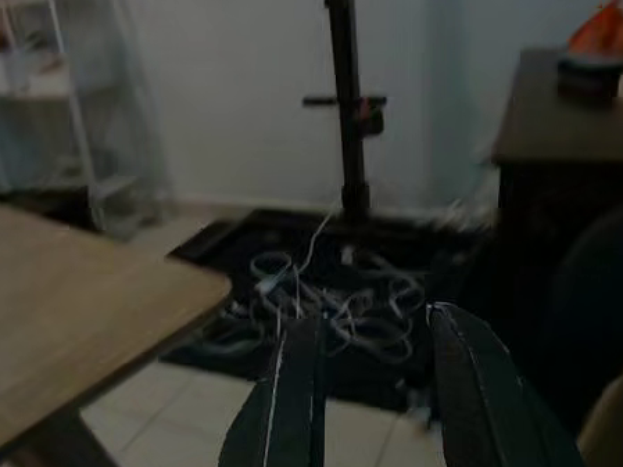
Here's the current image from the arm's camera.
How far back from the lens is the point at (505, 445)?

0.069 m

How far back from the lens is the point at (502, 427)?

0.072 m

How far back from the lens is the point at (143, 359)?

0.380 m

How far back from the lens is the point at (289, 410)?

0.076 m

